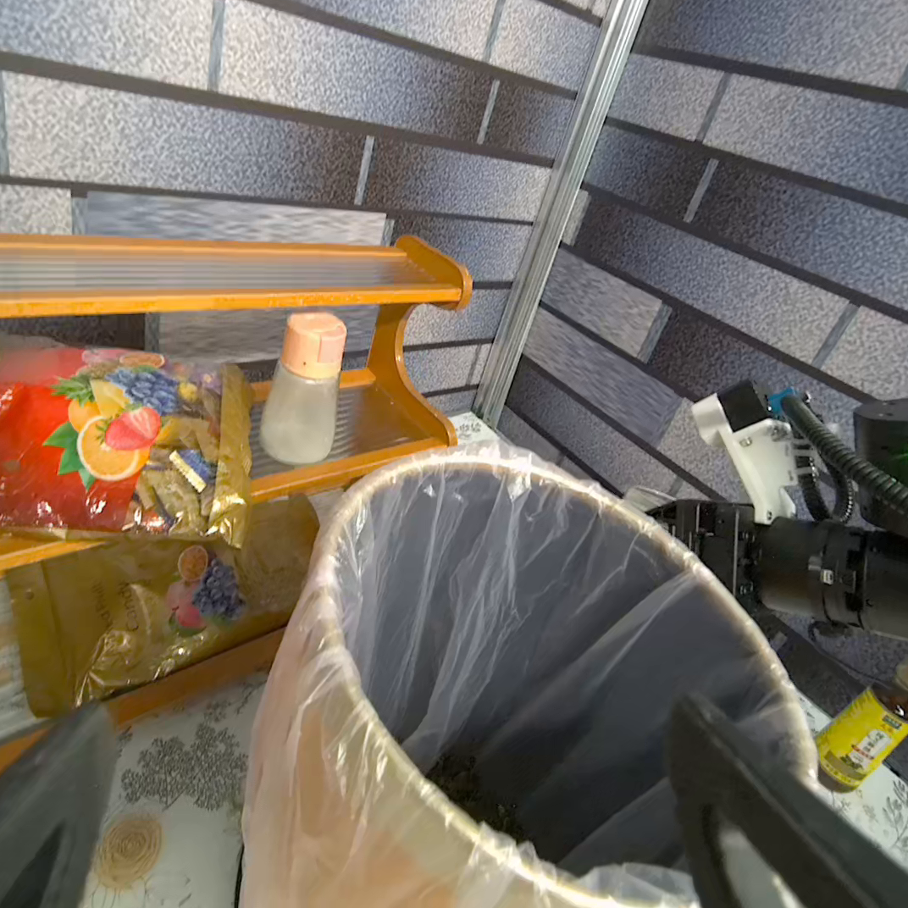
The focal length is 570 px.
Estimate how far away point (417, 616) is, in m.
0.359
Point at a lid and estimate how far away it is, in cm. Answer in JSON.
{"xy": [314, 338], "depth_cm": 43.7}
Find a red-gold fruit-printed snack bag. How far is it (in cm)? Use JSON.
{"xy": [3, 434], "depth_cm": 35.0}
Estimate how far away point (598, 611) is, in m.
0.356
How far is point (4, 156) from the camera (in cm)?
45.2
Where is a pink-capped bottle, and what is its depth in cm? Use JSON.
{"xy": [302, 401], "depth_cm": 46.3}
